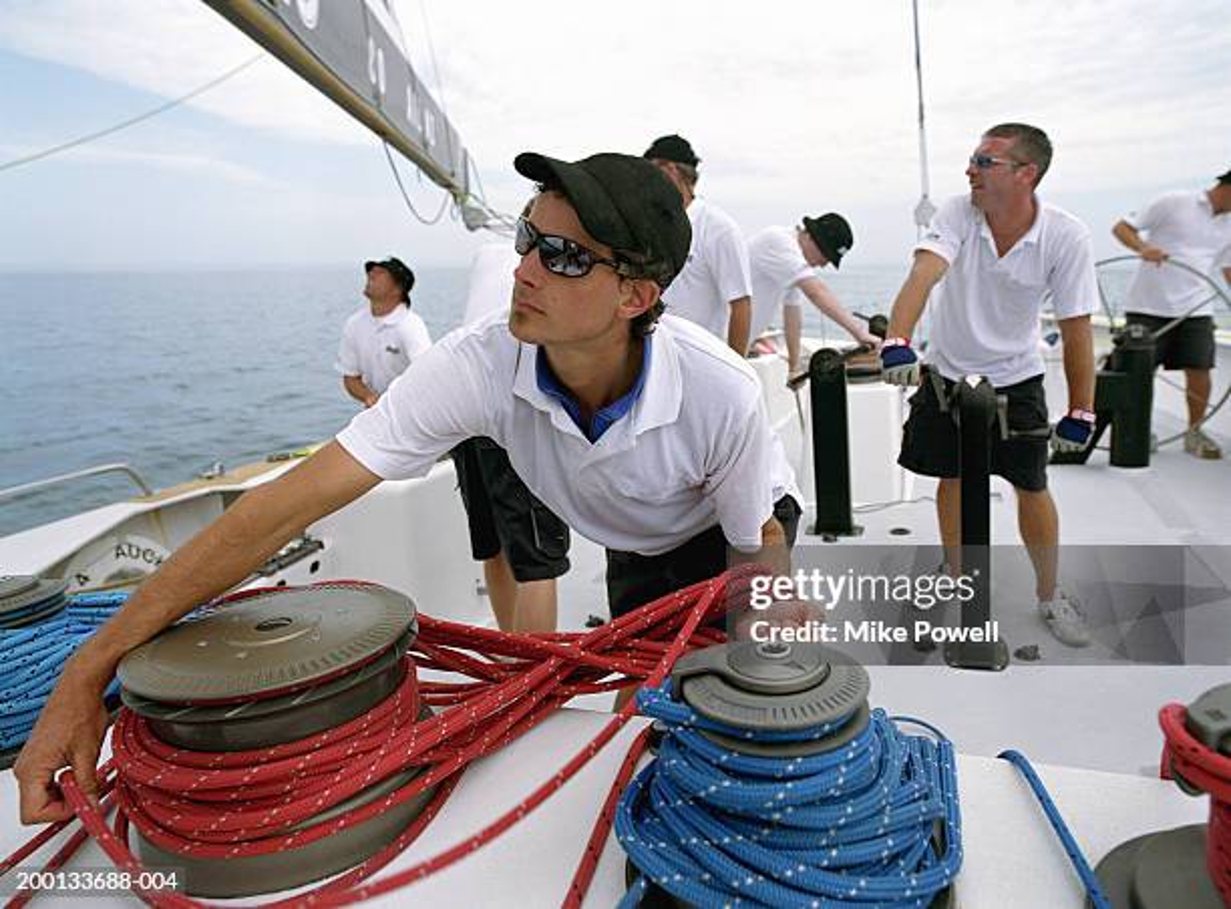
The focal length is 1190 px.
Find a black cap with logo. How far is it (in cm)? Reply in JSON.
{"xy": [622, 208], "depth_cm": 127.5}
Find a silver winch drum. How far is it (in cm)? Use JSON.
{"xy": [278, 702], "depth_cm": 101.4}
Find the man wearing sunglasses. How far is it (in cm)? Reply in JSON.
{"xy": [528, 395], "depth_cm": 143.0}
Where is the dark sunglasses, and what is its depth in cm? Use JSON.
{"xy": [562, 252], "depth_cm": 129.3}
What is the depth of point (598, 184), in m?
1.27
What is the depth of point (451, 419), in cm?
142.7
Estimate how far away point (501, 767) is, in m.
1.17
